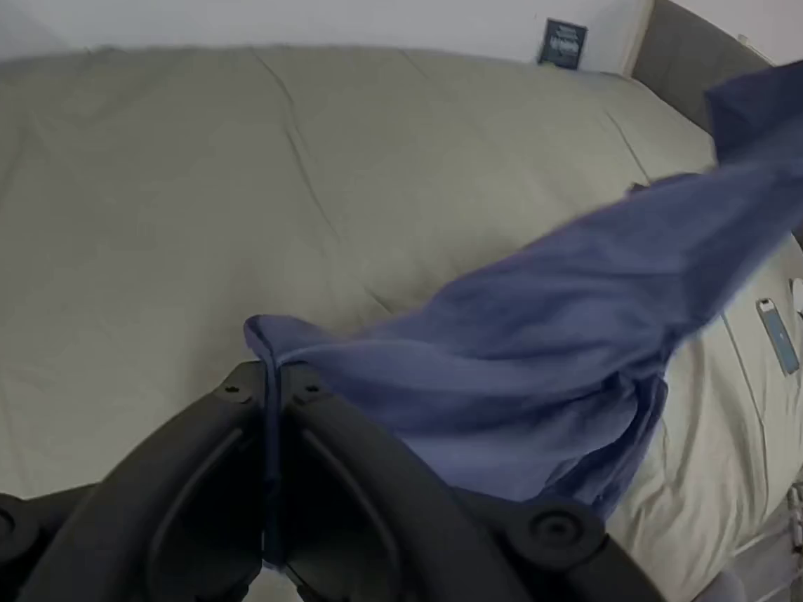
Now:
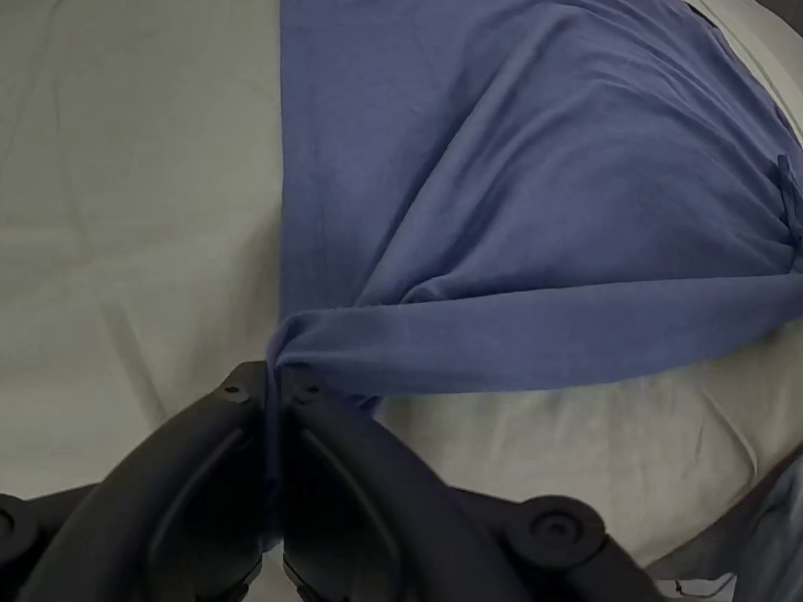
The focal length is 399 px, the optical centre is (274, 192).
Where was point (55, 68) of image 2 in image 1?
out of view
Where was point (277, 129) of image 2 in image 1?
hidden
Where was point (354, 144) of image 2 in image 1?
hidden
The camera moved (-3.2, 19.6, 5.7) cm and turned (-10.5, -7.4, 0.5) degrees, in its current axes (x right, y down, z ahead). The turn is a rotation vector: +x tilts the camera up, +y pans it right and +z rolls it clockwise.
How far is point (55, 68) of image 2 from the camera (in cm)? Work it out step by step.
Same point in image 1: out of view, so can't triangulate
Depth by eye ~ 33.3 cm
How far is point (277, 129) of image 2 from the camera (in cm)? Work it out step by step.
Same point in image 1: hidden, so can't triangulate
Depth by eye ~ 24.5 cm
